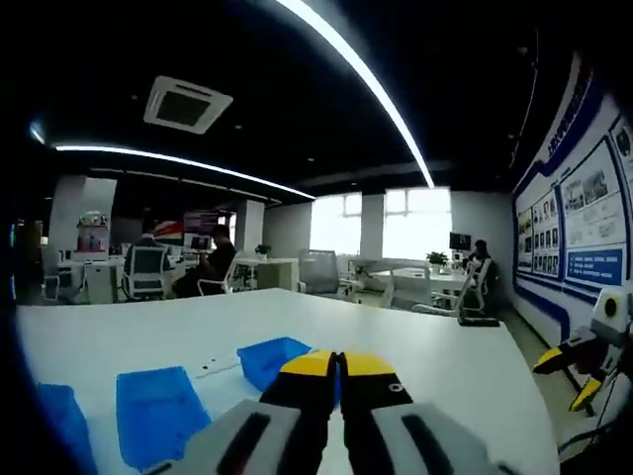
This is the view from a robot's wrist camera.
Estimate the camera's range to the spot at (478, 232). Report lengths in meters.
about 3.605 meters

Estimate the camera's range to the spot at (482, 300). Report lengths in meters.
about 1.738 meters

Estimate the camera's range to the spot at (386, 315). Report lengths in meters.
about 0.757 meters

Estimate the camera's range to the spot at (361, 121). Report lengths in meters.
about 2.280 meters

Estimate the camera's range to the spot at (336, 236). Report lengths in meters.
about 5.386 meters

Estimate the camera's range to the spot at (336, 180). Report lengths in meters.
about 4.374 meters

